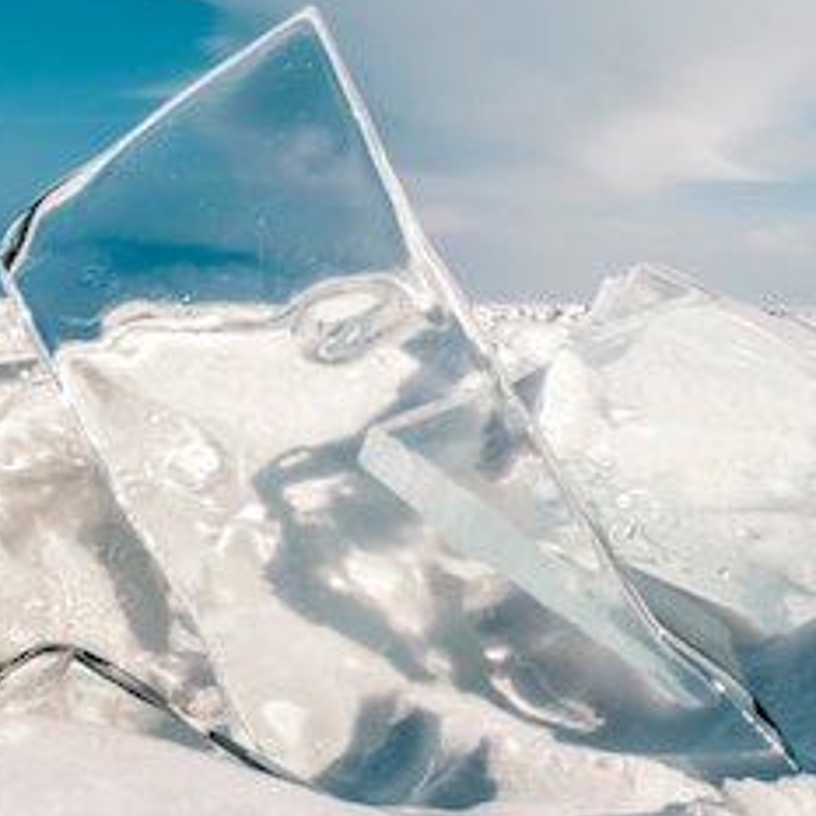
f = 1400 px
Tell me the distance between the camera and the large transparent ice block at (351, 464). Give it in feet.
4.3
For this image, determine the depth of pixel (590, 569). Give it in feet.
4.0
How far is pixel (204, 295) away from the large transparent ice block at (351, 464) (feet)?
0.7
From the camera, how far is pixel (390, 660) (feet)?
4.1
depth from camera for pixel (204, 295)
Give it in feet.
4.5
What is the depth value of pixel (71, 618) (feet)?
4.3
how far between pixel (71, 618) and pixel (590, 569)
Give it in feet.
1.6
